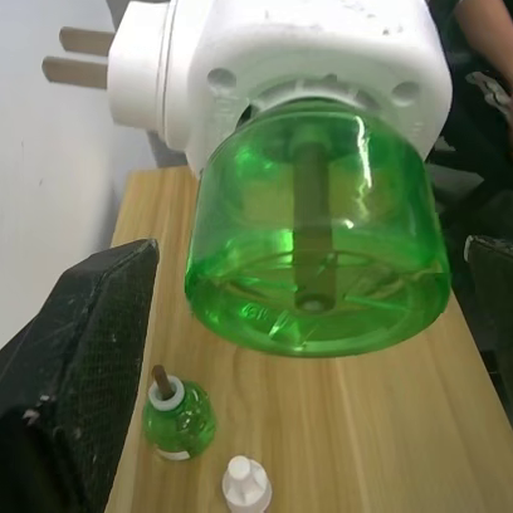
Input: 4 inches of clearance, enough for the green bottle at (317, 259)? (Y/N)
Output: Y
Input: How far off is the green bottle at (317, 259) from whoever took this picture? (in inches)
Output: 3.4 inches
